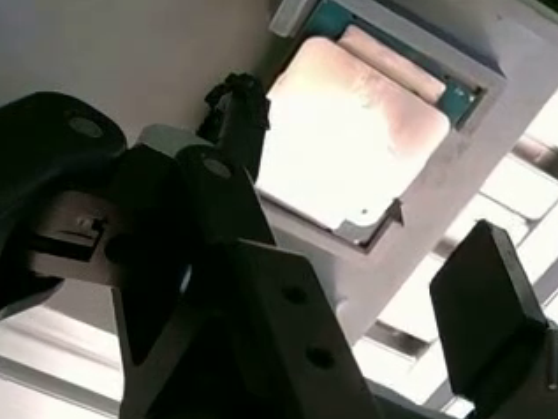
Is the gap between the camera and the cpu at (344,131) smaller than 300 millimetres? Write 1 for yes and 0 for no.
1
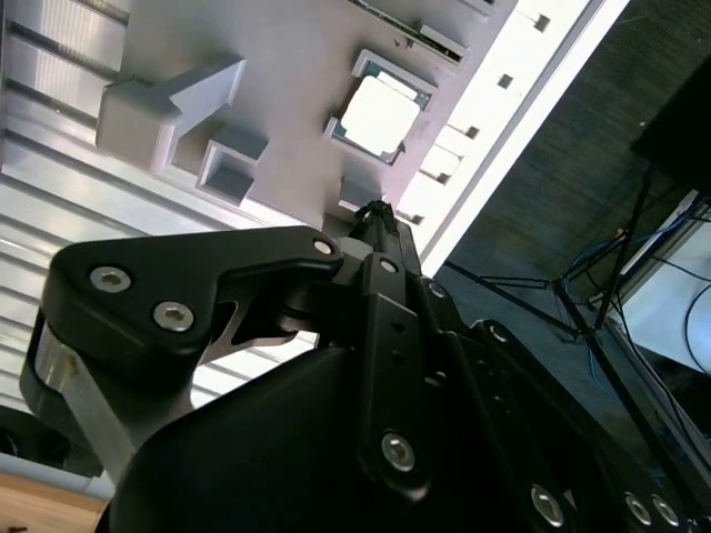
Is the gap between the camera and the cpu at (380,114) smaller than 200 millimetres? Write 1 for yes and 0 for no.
0
